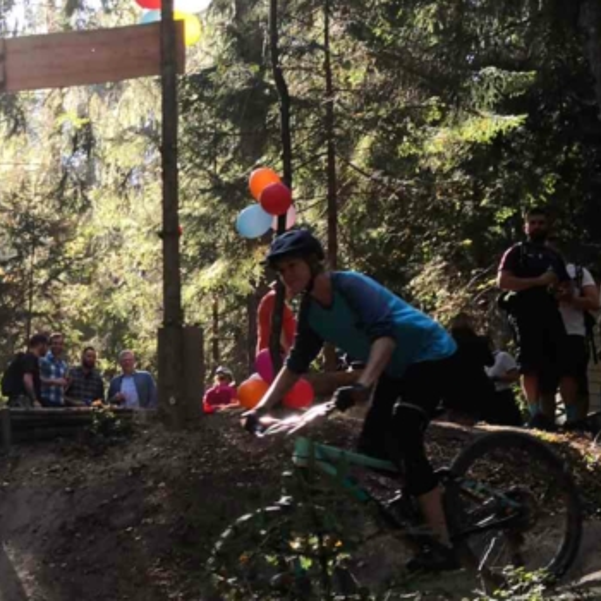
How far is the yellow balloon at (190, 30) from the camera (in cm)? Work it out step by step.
Endpoints: (179, 9), (193, 45)
True size ~ 33.6 cm
Size in pixels = sqrt((193 - 179)**2 + (45 - 9)**2) = 39 px
Focal length ~ 1040 px
Depth = focal length * true size / size in pixels = 1040 * 33.6 / 39 = 896.0 cm
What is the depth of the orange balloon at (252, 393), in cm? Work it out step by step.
Endpoints: (263, 379), (239, 404)
True size ~ 27.9 cm
Size in pixels = sqrt((263 - 239)**2 + (404 - 379)**2) = 35 px
Depth = focal length * true size / size in pixels = 1040 * 27.9 / 35 = 829.0 cm
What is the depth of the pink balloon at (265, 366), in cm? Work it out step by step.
Endpoints: (264, 348), (269, 384)
True size ~ 31.5 cm
Size in pixels = sqrt((269 - 264)**2 + (384 - 348)**2) = 36 px
Depth = focal length * true size / size in pixels = 1040 * 31.5 / 36 = 910.0 cm
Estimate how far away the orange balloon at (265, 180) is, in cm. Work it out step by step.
Endpoints: (249, 191), (274, 170)
True size ~ 32.2 cm
Size in pixels = sqrt((274 - 249)**2 + (191 - 170)**2) = 33 px
Depth = focal length * true size / size in pixels = 1040 * 32.2 / 33 = 1014.8 cm
